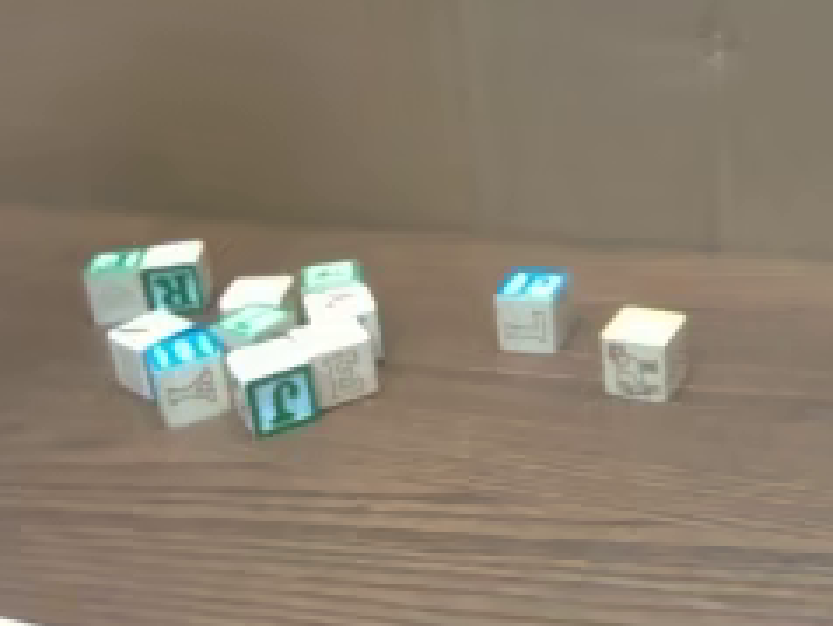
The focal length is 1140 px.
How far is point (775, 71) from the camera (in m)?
0.599
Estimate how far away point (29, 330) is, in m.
0.622
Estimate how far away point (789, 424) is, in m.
0.481
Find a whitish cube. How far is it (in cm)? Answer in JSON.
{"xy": [155, 326], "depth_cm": 53.9}
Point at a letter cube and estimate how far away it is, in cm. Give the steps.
Pixel: (645, 337)
Endpoints: (644, 309), (644, 400)
Size in pixels = 400 - 309 = 91 px
Actual size ≈ 4.0 cm
Depth = focal length × actual size / size in pixels = 1140 × 4.0 / 91 = 50.1 cm
